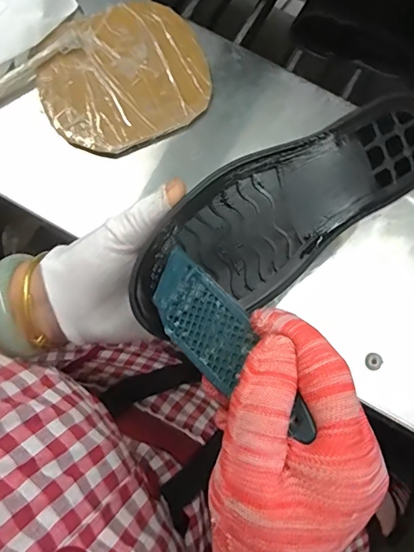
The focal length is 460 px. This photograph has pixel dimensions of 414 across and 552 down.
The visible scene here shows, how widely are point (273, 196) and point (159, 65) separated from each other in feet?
0.782

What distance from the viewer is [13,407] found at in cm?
24.1

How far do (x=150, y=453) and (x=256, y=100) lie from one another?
0.325 meters

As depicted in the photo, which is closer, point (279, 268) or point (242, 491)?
point (242, 491)

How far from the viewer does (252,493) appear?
0.580 ft

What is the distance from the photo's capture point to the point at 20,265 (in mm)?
317

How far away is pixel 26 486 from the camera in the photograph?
23.0cm

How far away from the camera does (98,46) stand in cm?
43.7

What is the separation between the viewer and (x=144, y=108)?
1.380 ft

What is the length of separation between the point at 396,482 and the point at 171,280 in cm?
41.4

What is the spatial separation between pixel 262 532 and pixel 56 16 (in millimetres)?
457

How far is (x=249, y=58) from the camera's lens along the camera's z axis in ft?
1.451

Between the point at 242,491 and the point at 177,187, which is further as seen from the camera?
the point at 177,187

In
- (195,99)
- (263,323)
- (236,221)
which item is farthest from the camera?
(195,99)

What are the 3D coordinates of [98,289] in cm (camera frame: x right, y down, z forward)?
(-6.4, 0.8, 28.5)

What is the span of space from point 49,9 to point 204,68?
152mm

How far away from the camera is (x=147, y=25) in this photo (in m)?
0.440

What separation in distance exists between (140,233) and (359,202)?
5.22 inches

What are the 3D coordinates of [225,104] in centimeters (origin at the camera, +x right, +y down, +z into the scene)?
(1.9, -16.5, 43.7)

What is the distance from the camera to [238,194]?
0.266 metres

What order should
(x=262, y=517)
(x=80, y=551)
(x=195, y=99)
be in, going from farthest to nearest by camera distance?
(x=195, y=99), (x=80, y=551), (x=262, y=517)

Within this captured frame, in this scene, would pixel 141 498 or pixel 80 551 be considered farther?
pixel 141 498

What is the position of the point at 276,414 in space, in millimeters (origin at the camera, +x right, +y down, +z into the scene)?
(27, 53, 179)
